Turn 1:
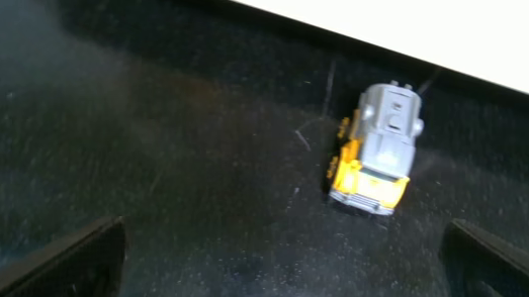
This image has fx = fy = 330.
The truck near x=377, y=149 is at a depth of 25.8 centimeters.
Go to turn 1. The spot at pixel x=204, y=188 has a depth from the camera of 30.8 centimeters.
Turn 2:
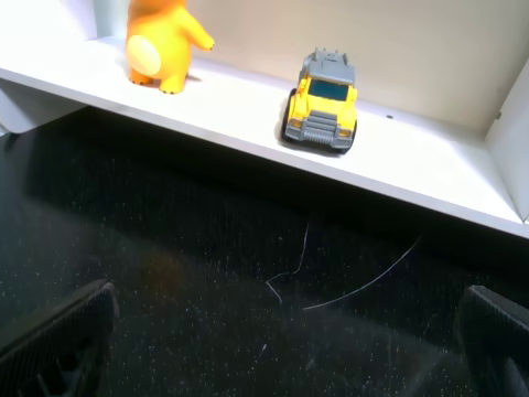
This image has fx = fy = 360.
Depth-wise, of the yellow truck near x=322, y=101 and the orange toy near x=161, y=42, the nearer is the yellow truck.
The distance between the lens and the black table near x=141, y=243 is 32.0 centimeters.
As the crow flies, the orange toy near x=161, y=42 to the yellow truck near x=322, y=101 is 17.1 centimeters.
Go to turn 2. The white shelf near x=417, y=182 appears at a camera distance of 30.1 centimeters.
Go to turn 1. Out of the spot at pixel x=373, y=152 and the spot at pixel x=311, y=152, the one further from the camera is the spot at pixel x=311, y=152.
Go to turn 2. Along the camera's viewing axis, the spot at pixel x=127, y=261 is 30.2 centimeters out.
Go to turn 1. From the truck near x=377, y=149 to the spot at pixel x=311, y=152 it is 8.0 centimeters.
